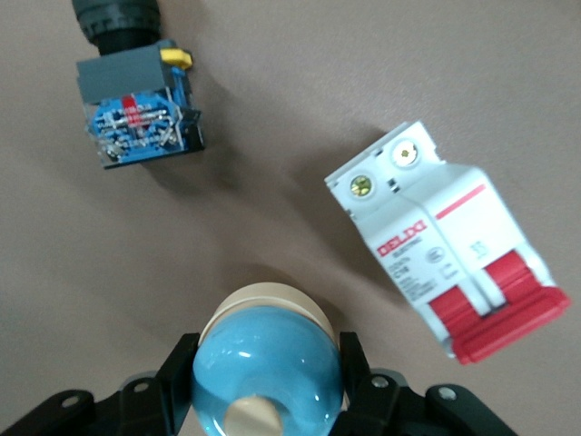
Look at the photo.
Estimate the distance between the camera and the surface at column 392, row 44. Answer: 14.3 centimeters.
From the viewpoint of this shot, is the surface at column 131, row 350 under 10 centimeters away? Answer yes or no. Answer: No
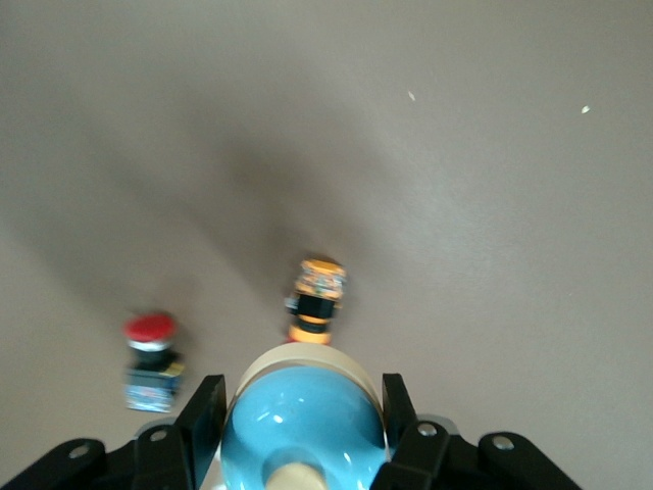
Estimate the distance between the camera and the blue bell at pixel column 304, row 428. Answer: 12.3 centimeters.
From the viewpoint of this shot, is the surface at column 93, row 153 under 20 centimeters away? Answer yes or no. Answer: No
